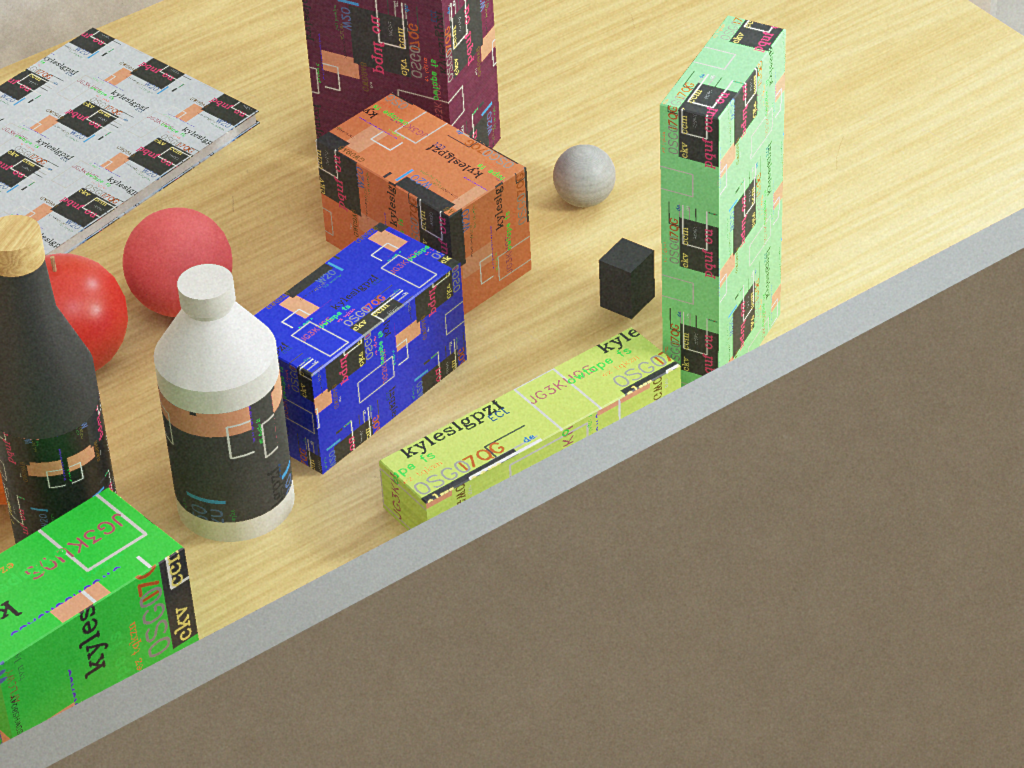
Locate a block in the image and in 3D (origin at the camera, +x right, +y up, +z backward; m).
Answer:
(627, 278), at (0.069, 0.063, -1.835)

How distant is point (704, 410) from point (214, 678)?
232mm

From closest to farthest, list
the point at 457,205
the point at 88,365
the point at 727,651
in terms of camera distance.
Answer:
the point at 727,651, the point at 88,365, the point at 457,205

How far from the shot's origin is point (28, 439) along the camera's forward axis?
1623 millimetres

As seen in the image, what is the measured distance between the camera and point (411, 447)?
172.0 centimetres

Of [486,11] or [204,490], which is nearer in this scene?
[204,490]

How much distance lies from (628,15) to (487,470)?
0.505 meters

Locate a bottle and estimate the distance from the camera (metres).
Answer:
[44,393], 1.605 metres

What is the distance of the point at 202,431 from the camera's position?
5.474 ft

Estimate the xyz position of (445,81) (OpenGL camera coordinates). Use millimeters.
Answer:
(-41, 188, -1895)

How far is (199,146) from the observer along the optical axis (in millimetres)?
1988

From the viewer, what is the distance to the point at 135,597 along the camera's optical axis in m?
1.604

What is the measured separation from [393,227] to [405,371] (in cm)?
11.5

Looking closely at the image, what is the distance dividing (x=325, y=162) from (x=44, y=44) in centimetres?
46.8

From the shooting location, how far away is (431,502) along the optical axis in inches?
66.44

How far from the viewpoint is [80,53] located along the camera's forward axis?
2074 mm

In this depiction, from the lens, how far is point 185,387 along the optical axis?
1651mm

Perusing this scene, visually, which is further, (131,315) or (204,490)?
(131,315)

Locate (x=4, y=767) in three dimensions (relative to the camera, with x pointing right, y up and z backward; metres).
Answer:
(-0.182, -0.137, -1.094)
